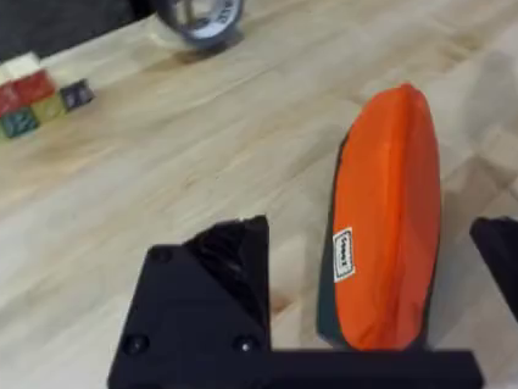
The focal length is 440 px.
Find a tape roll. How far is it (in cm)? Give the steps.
Position in the image: (205, 29)
Edges: (156, 9), (241, 9)
Span in the image = 241 − 156 = 85 px
Actual span ≈ 9.5 cm
Depth = focal length × actual span ÷ span in the image = 440 × 9.5 ÷ 85 = 49.2 cm
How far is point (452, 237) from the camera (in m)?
0.380
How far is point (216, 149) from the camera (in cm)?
43.2
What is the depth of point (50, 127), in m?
0.443
